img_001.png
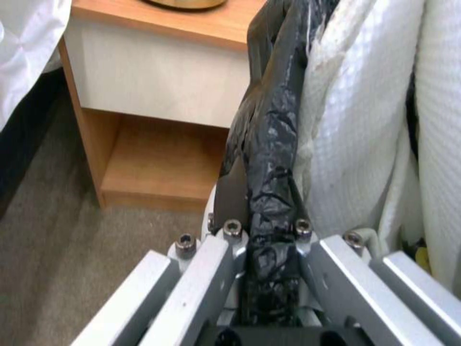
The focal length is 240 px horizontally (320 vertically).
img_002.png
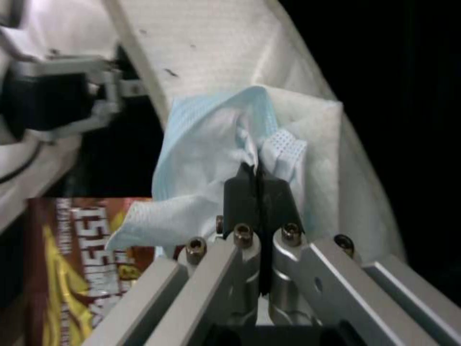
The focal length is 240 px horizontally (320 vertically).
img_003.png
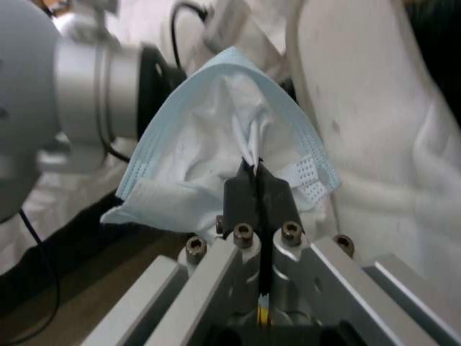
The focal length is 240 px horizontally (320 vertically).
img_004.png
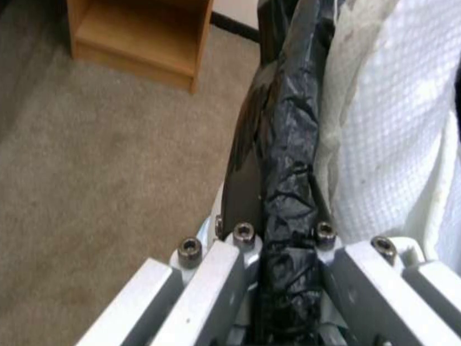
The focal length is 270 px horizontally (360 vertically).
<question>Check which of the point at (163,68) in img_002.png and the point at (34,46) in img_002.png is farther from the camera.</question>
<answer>Depth comparison of the point at (163,68) in img_002.png and the point at (34,46) in img_002.png: the farther is the point at (34,46) in img_002.png.</answer>
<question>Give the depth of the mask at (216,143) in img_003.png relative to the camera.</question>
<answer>Measured from the camera, the mask at (216,143) in img_003.png is 0.145 m away.</answer>
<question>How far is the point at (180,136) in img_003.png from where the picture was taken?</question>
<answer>The distance from the camera to the point at (180,136) in img_003.png is 0.147 m.</answer>
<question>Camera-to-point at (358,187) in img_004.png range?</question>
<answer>From where the picture was taken, the point at (358,187) in img_004.png is about 0.111 m away.</answer>
